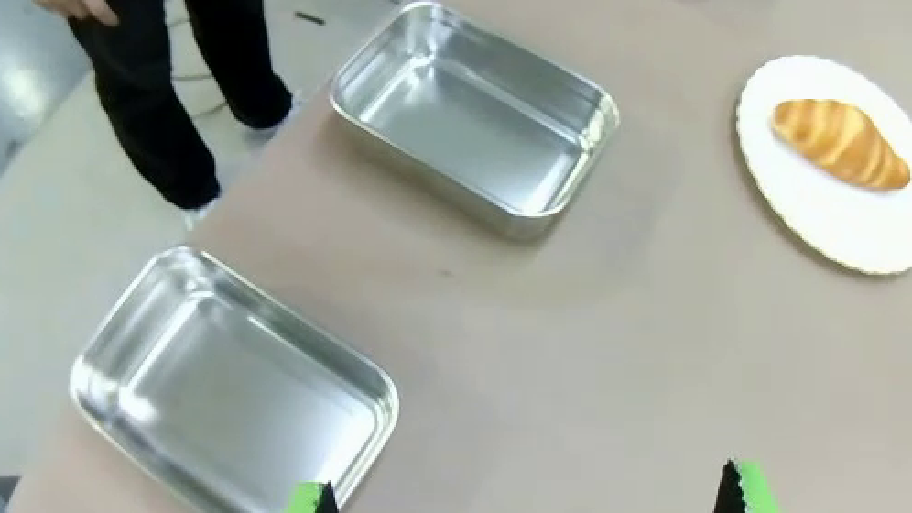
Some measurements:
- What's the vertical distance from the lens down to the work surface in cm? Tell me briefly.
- It's 42.1 cm up.
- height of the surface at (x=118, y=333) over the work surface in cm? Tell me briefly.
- Its height is 4.0 cm.
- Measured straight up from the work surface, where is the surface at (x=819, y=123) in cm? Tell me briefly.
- Its height is 3.8 cm.
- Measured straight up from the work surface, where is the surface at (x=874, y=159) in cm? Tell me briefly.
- It's 3.8 cm up.
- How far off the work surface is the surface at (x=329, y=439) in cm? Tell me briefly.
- It's 0.0 cm up.
